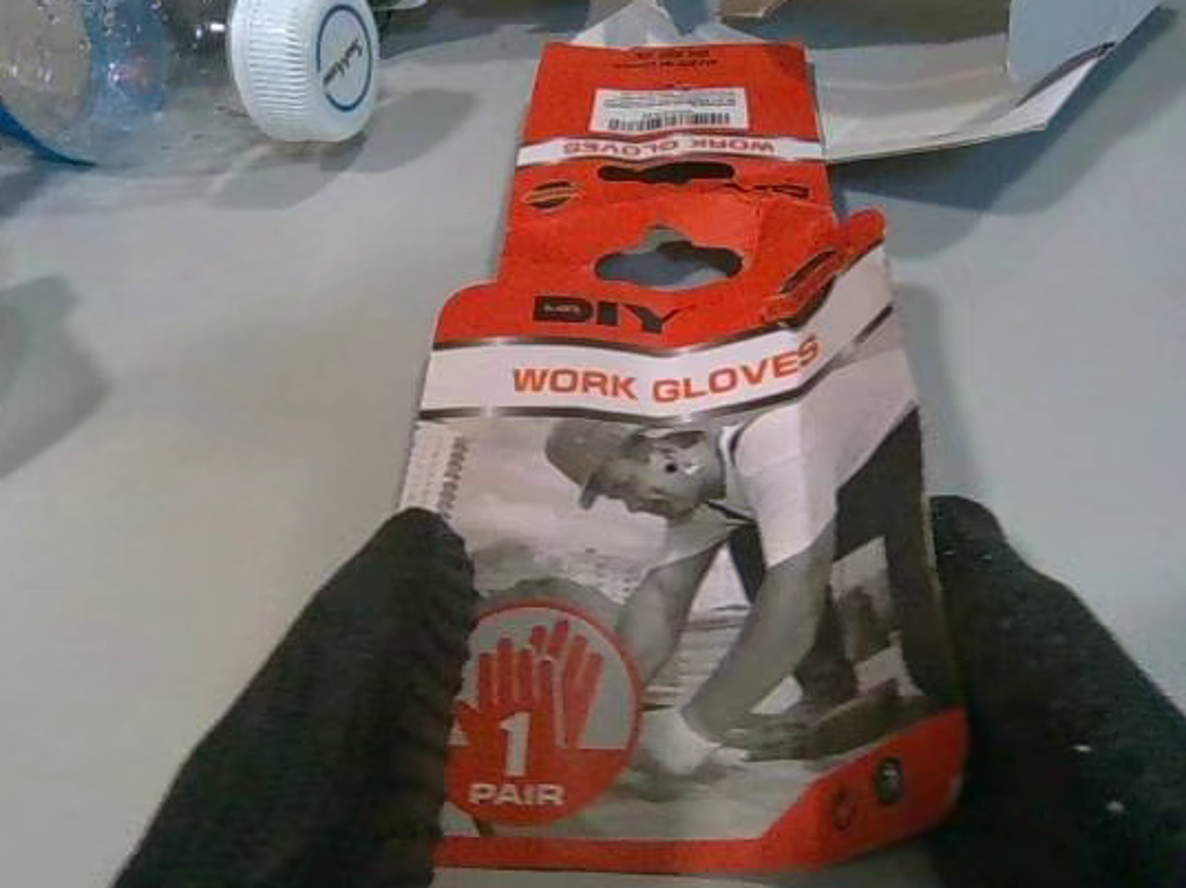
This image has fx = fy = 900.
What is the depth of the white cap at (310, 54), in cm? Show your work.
Physical span ≈ 2.8 cm
Opposite edges: (226, 54), (378, 54)
Apparent span = 378 − 226 = 152 px
Depth = focal length × physical span ÷ apparent span = 900 × 2.8 ÷ 152 = 16.6 cm
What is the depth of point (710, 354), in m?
0.12
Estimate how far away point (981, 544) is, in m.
0.09
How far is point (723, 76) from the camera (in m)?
0.16
